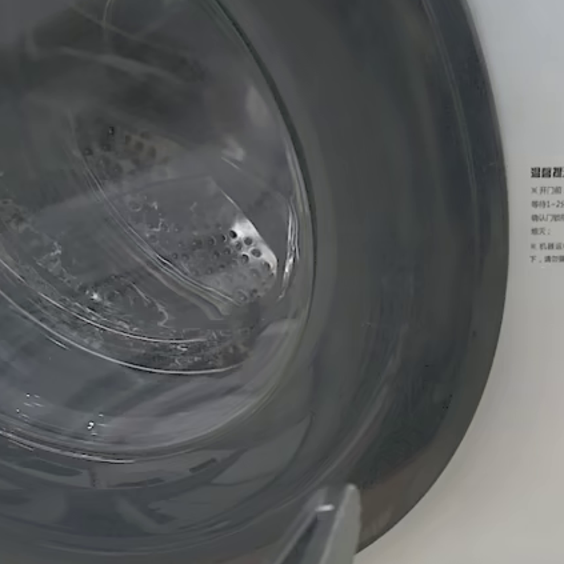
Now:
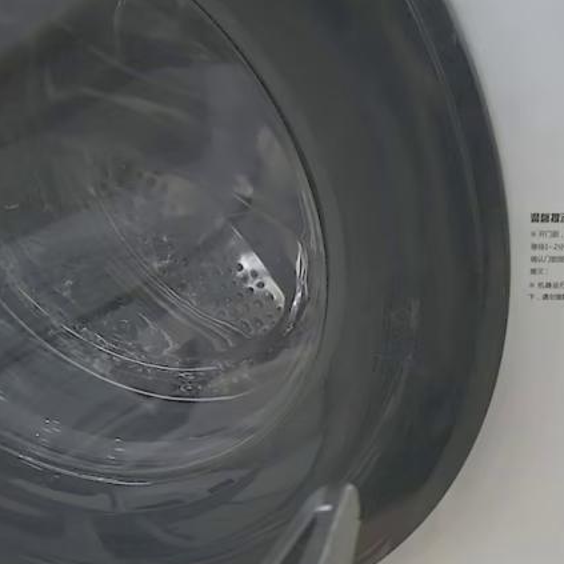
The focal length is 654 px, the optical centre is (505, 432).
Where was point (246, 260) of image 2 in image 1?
[239, 227]
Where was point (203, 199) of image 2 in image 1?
[192, 163]
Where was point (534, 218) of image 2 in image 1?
[534, 172]
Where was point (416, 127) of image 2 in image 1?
[405, 74]
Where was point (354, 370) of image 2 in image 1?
[346, 340]
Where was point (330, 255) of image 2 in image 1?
[317, 218]
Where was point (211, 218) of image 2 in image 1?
[201, 182]
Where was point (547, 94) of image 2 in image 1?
[547, 36]
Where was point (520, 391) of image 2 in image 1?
[522, 360]
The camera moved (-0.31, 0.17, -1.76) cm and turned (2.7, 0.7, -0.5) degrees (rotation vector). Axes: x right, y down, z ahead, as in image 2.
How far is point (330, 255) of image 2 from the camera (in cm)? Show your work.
Match in image 1: (317, 218)
Lens distortion: small
With the camera's turn undone = (317, 218) rotated by (-2.7, -0.7, 0.5) degrees = (313, 249)
Parallax in x = 313 − 330 = -17 px
Pixels from centre = 313 − 505 = -192 px
Depth = (focal length × move right − pixels from centre × move ahead) / parallax = (654 × (-0.31) − (-192) × (-1.76)) / (-17) = (-202.74 − 337.92) / (-17) = -540.66 / (-17) = 31.8 cm
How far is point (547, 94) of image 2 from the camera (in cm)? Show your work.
Match in image 1: (547, 36)
Lens distortion: too large to triangulate
Depth by eye ≈ 29.7 cm
